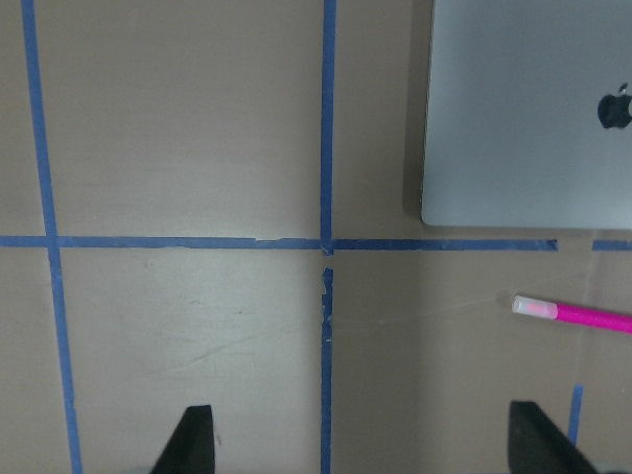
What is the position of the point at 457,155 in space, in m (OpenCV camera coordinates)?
(0.120, -0.070, 0.411)

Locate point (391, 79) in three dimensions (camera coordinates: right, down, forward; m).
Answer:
(0.063, -0.131, 0.402)

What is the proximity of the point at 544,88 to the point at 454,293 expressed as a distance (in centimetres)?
19.2

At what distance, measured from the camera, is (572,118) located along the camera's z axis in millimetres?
404

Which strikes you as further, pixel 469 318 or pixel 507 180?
pixel 469 318

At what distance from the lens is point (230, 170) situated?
1.369 feet

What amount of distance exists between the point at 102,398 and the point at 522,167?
43.8 centimetres

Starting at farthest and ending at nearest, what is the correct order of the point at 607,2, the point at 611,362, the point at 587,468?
1. the point at 611,362
2. the point at 607,2
3. the point at 587,468

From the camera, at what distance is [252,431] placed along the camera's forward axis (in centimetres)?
46.8

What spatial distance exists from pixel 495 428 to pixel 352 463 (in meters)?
0.14

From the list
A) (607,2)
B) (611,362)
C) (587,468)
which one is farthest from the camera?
(611,362)

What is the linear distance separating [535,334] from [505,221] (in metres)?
0.12

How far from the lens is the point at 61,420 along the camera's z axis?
0.47 m

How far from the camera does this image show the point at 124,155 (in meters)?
0.41

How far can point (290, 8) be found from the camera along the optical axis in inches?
15.38

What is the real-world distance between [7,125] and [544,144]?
455mm

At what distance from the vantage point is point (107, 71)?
0.40 m

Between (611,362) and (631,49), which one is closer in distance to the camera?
(631,49)

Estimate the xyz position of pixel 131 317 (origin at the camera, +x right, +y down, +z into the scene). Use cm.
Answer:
(-16.9, 7.4, 44.4)

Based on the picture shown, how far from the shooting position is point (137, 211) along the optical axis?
424mm

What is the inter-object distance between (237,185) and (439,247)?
0.19m

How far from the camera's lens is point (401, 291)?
0.44 m
